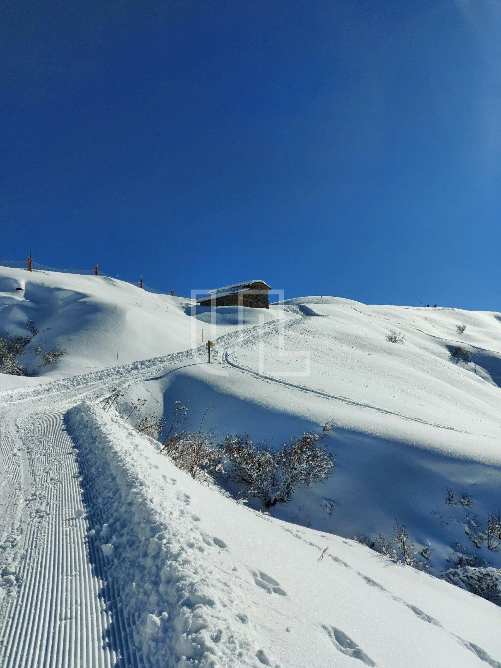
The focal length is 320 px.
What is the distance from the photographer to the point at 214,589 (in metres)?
2.10

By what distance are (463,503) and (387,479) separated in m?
1.43

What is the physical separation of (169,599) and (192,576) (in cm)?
19

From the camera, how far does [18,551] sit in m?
2.58

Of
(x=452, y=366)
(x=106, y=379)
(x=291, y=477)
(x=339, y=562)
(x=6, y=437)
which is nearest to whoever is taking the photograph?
(x=339, y=562)

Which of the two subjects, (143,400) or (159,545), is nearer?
(159,545)

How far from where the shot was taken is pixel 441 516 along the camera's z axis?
6262 mm

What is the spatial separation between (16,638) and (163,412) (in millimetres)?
8662

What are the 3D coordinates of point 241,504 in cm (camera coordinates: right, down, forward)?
(-16, 309, 580)

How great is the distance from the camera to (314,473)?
7.22 metres

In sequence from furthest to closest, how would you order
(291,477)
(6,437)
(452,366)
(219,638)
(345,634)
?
1. (452,366)
2. (291,477)
3. (6,437)
4. (345,634)
5. (219,638)

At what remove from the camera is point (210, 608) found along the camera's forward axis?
1914mm

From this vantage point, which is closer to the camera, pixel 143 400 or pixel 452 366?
pixel 143 400

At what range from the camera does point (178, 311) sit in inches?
1351

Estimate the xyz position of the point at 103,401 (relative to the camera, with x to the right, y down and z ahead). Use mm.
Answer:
(-4273, 1953, 9289)

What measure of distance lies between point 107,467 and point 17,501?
3.17 feet

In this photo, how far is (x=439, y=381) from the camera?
58.8 ft

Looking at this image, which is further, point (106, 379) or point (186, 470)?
point (106, 379)

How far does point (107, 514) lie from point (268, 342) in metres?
18.6

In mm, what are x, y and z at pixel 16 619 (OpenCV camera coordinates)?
(-1405, 1714, 1920)

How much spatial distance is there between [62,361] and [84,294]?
1178 centimetres

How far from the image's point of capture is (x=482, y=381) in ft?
76.2

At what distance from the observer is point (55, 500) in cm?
346
